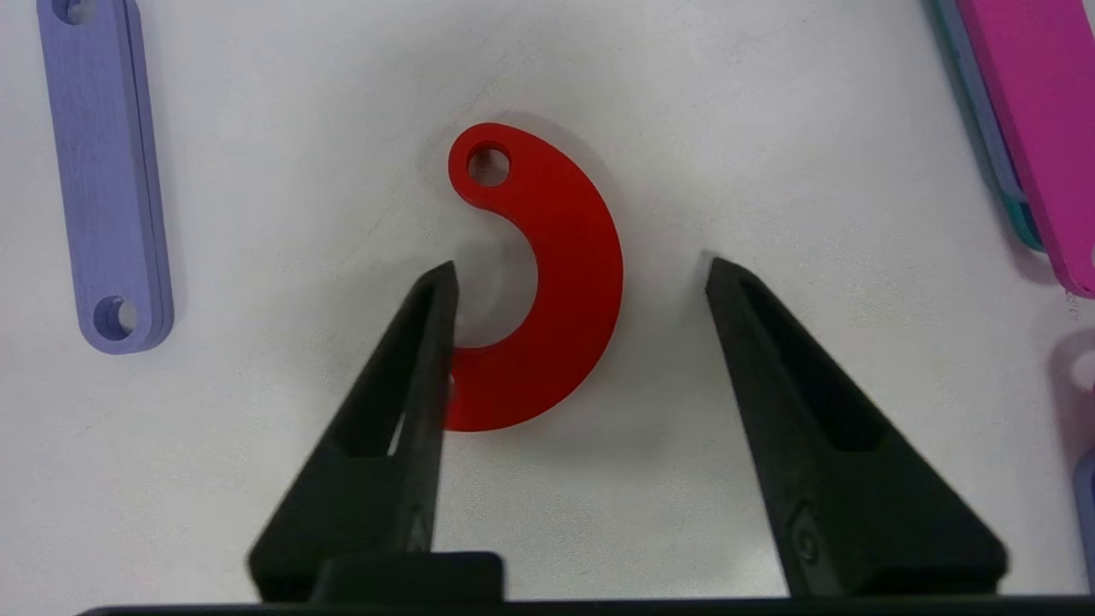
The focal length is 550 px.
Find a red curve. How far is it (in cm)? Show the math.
Location: (556, 283)
Edges: (534, 416), (536, 136)
Size in the image = √((536 - 534)² + (416 - 136)²) = 280 px
Real size ≈ 6.1 cm
Distance = focal length · real size / size in the image = 550 · 6.1 / 280 = 12.0 cm
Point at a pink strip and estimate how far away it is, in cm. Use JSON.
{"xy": [1038, 129], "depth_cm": 11.1}
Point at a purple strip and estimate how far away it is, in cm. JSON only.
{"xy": [107, 180], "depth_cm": 12.4}
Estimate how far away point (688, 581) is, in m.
0.12
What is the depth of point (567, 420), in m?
0.13
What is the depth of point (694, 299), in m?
0.12
